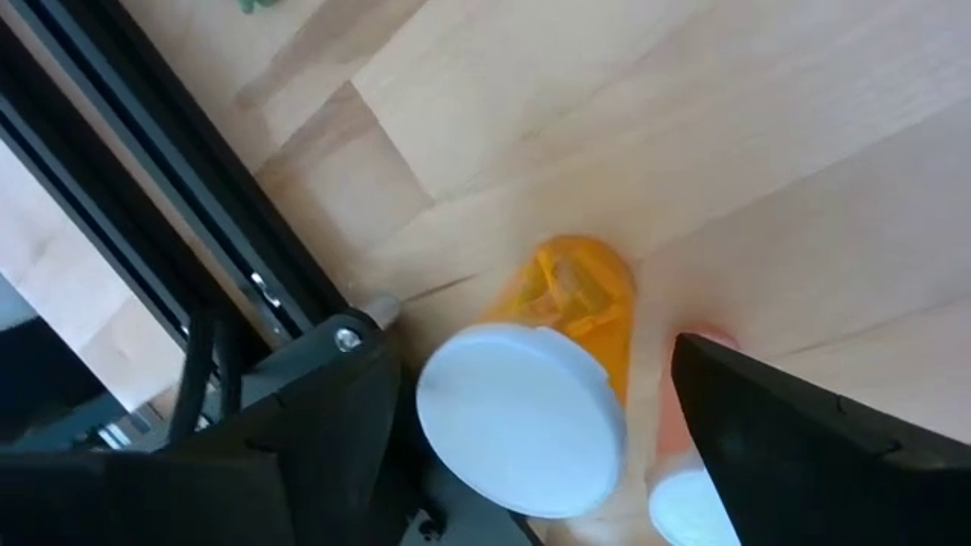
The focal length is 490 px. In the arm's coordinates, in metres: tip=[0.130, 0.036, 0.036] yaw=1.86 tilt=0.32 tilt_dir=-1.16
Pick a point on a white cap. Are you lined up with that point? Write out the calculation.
White cap: at (522, 417)
Going straight down, the gripper lands at: (535, 362)
Gap right in the picture ~ 0.001 m
Gap up in the picture ~ -0.003 m
Picture right, in the arm's axes = (cos(yaw), sin(yaw)) = (cos(1.86), sin(1.86)) = (-0.285, 0.958)
Picture up, in the arm's axes = (-sin(yaw), cos(yaw)) = (-0.958, -0.285)
Move = gap right * picture right + gap up * picture up = 0.001 * (-0.285, 0.958) + (-0.003) * (-0.958, -0.285) = (0.003, 0.002) m
Goal = tip + move = (0.130, 0.036) + (0.003, 0.002) = (0.133, 0.038) m
Length of the move = sqrt(0.003**2 + 0.002**2) = 0.004 m
Lined up (within 0.02 m)? 0.004 < 0.02, so yes
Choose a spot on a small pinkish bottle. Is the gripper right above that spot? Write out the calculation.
Small pinkish bottle: at (689, 502)
Going straight down, the gripper lands at: (535, 362)
Gap right in the picture ~ 0.035 m
Gap up in the picture ~ -0.023 m
Picture right, in the arm's axes = (cos(yaw), sin(yaw)) = (cos(1.86), sin(1.86)) = (-0.285, 0.958)
Picture up, in the arm's axes = (-sin(yaw), cos(yaw)) = (-0.958, -0.285)
Move = gap right * picture right + gap up * picture up = 0.035 * (-0.285, 0.958) + (-0.023) * (-0.958, -0.285) = (0.012, 0.040) m
Goal = tip + move = (0.130, 0.036) + (0.012, 0.040) = (0.142, 0.076) m
Length of the move = sqrt(0.012**2 + 0.040**2) = 0.042 m
Lined up (within 0.02 m)? 0.042 >= 0.02, so no
